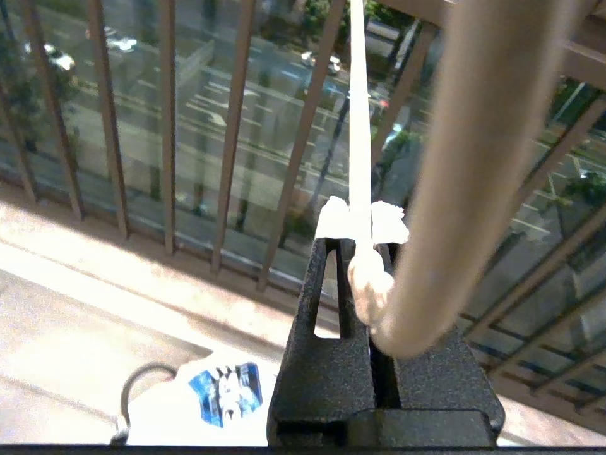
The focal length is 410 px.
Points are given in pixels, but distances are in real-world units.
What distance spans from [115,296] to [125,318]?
3.21 inches

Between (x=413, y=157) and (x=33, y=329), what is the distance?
1214mm

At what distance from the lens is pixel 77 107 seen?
2.920 feet

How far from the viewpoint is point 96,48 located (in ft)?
2.487

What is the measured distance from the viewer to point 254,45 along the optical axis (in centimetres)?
66.4

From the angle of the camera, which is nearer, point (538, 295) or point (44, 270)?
point (538, 295)

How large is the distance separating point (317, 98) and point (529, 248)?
48.3 centimetres

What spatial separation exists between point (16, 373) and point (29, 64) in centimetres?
84.0

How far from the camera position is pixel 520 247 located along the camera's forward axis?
0.756 m

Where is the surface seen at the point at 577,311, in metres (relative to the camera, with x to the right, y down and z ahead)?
(0.558, 0.170, 0.798)

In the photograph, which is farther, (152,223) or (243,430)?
(152,223)

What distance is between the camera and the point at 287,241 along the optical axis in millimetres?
977

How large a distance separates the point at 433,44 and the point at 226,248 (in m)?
0.697

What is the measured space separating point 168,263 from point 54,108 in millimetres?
458

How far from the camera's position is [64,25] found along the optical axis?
2.483 feet

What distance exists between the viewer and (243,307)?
110.4 centimetres

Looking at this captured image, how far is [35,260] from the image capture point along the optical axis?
115.6 centimetres

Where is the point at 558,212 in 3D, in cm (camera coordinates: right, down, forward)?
(44.1, -2.6, 68.1)

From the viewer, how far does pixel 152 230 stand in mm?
1126

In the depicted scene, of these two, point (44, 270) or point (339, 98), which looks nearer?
point (339, 98)

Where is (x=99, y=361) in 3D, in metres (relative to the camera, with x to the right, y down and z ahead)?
(-0.600, 0.393, 1.226)
